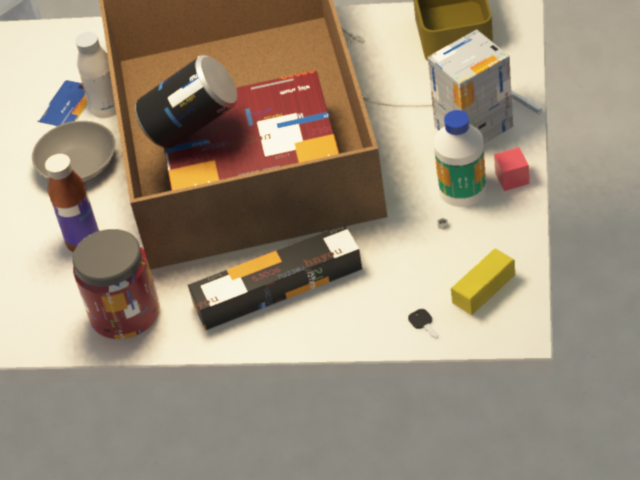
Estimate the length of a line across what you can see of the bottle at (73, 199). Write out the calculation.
Real size ~ 4.3 cm
Edge pixels: (53, 206), (87, 195)
Apparent size = sqrt((87 - 53)**2 + (206 - 195)**2) = 36 px
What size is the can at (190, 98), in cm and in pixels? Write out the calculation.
Real size ~ 12.6 cm
Edge pixels: (143, 131), (228, 73)
Apparent size = sqrt((228 - 143)**2 + (131 - 73)**2) = 103 px
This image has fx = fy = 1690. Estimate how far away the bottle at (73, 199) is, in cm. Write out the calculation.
Depth = focal length * real size / apparent size = 1690 * 4.3 / 36 = 201.9 cm
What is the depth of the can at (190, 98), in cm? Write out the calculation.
Depth = focal length * real size / apparent size = 1690 * 12.6 / 103 = 206.7 cm
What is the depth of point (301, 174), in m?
2.011
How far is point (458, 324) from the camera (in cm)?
196.4
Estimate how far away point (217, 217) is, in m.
2.037
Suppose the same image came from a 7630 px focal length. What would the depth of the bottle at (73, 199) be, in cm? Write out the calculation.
Depth = focal length * real size / apparent size = 7630 * 4.3 / 36 = 911.4 cm
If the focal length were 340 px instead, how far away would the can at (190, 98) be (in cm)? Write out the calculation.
Depth = focal length * real size / apparent size = 340 * 12.6 / 103 = 41.6 cm
